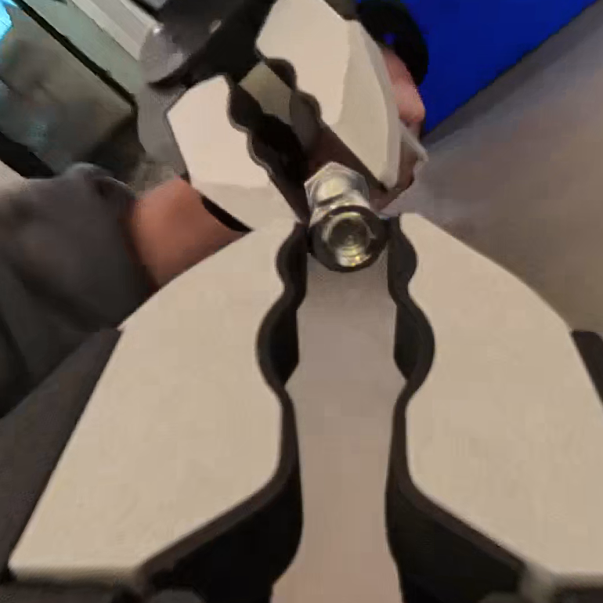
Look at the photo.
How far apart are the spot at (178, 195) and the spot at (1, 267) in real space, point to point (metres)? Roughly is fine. 0.13 m.
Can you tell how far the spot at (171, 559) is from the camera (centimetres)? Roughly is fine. 7 cm.
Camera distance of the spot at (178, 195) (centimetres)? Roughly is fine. 44 cm.
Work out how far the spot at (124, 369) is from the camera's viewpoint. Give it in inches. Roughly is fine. 4 in.
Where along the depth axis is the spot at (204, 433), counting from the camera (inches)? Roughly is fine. 3 in.
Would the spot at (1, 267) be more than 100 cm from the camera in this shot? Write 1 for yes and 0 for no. 0
